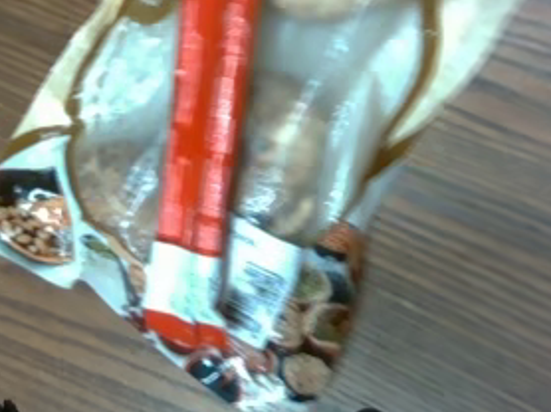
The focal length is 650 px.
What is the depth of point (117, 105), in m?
0.24
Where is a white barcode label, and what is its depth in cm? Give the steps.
Pixel: (262, 254)
Edge pixels: (228, 280), (293, 289)
Size in the image = sqrt((293 - 228)^2 + (289 - 280)^2) = 66 px
True size ≈ 2.1 cm
Distance = focal length * true size / size in the image = 650 * 2.1 / 66 = 20.7 cm
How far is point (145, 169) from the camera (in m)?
0.22
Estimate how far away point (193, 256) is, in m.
0.21
